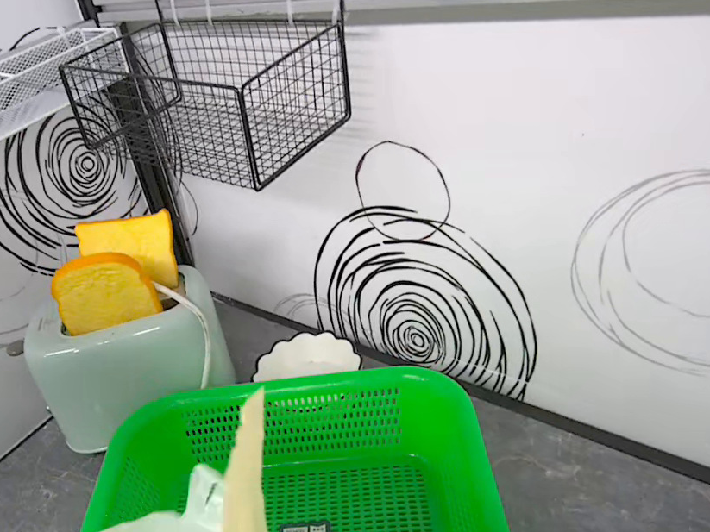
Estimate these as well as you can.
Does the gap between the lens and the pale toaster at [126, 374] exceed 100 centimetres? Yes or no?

no

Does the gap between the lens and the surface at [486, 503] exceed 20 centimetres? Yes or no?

yes

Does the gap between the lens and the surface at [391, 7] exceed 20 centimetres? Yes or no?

yes

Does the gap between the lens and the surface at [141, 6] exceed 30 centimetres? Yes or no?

yes

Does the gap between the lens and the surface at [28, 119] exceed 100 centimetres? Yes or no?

no

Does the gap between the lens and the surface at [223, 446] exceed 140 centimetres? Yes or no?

no

